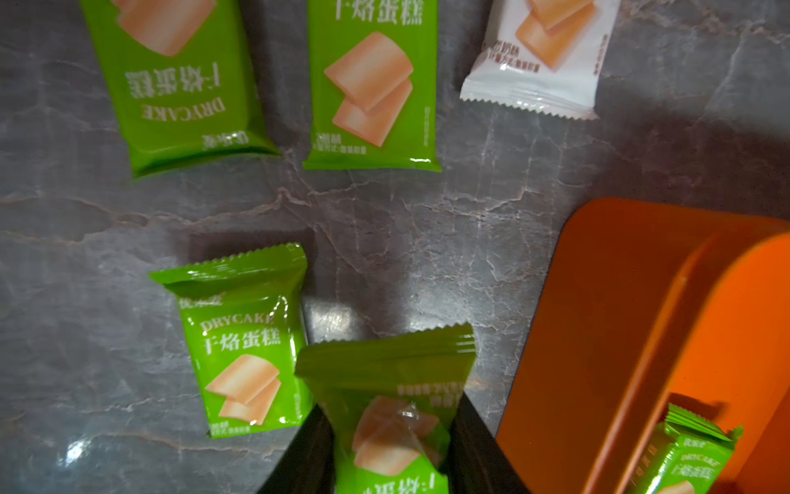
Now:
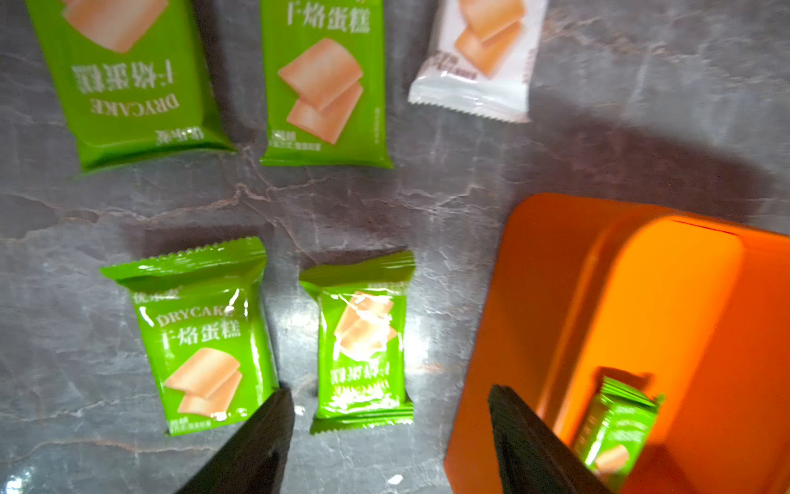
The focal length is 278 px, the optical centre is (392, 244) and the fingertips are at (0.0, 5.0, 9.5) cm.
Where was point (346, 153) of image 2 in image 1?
[392, 156]
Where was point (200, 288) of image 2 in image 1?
[242, 295]
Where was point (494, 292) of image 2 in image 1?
[545, 305]
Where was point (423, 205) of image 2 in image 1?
[470, 210]
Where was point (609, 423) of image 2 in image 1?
[673, 456]
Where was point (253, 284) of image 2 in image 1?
[293, 291]
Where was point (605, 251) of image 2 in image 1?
[698, 271]
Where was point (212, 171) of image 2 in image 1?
[255, 176]
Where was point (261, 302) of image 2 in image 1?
[300, 309]
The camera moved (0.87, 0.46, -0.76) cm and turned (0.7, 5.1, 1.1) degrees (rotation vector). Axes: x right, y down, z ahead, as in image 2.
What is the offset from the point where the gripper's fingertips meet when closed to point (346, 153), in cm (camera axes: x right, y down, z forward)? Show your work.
In image 1: (392, 156)
Lens distortion: small
Without the rotation = (392, 156) rotated by (-0.7, -5.1, -1.1) degrees = (366, 160)
Disparity in x = 366 − 346 = 20 px
Pixels from centre = 366 − 392 = -26 px
Depth = (focal length × move right − pixels from centre × move ahead) ÷ disparity = (278 × 0.87 − (-26) × (-0.76)) ÷ 20 = (241.86 − 19.76) ÷ 20 = 222.1 ÷ 20 = 11.1 cm
Right of the camera ≈ -1.8 cm
Down from the camera ≈ -3.4 cm
From the fingertips = (right, down, depth) − fingertips = (-1.8, -3.4, 11.1) − (0.0, 5.0, 9.5) = (-1.8, -8.4, 1.6) cm
Between the fingers? no
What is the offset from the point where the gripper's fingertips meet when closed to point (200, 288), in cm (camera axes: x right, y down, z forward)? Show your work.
In image 1: (242, 295)
Lens distortion: small
Without the rotation = (242, 295) rotated by (-0.7, -5.1, -1.1) degrees = (209, 305)
Disparity in y = 305 − 288 = 17 px
Pixels from centre = 305 − 244 = 61 px
Depth = (focal length × move down − pixels from centre × move ahead) ÷ disparity = (278 × 0.46 − 61 × (-0.76)) ÷ 17 = (127.88 − (-46.36)) ÷ 17 = 174.24 ÷ 17 = 10.2 cm
Right of the camera = (x − centre x) × depth ÷ focal length = (200 − 392) × 10.2 ÷ 278 = -7.0 cm
Down from the camera = (y − centre y) × depth ÷ focal length = (288 − 244) × 10.2 ÷ 278 = 1.6 cm
From the fingertips = (right, down, depth) − fingertips = (-7.0, 1.6, 10.2) − (0.0, 5.0, 9.5) = (-7.0, -3.4, 0.7) cm
Between the fingers? no
